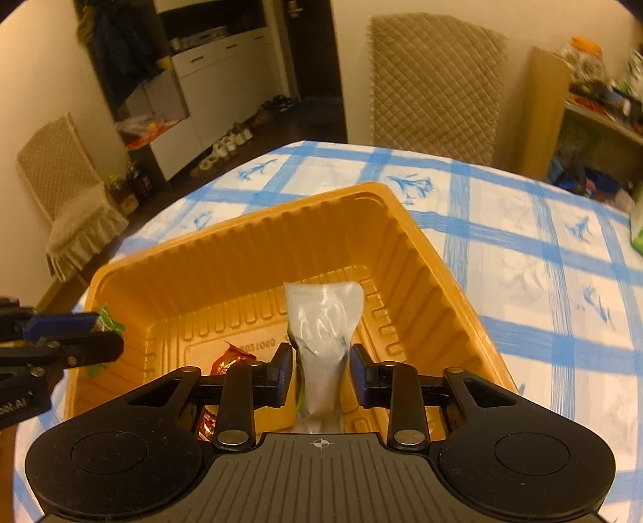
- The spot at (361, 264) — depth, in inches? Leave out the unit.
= 10.2
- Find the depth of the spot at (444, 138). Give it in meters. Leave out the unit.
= 0.843
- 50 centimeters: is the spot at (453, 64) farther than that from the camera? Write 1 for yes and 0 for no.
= 1
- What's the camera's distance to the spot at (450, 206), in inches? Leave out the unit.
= 11.9
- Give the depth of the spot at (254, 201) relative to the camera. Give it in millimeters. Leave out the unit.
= 351
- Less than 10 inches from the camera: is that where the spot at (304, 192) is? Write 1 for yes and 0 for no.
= 0
